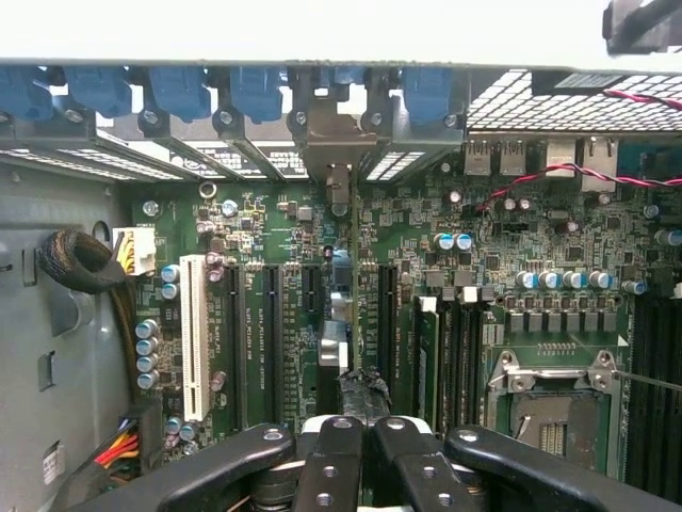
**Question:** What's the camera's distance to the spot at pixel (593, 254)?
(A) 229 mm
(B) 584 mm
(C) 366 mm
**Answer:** A

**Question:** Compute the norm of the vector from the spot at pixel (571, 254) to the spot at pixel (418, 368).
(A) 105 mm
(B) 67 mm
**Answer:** A

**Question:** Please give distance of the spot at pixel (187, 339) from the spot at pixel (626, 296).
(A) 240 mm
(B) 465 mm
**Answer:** A

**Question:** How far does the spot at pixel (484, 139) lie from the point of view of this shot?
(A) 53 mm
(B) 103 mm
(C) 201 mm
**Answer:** C

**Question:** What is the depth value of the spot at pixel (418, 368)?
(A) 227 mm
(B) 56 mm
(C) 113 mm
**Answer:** A

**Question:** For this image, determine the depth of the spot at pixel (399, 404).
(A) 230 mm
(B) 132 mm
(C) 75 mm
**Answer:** A

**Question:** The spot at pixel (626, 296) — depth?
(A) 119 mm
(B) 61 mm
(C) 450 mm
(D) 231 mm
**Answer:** D

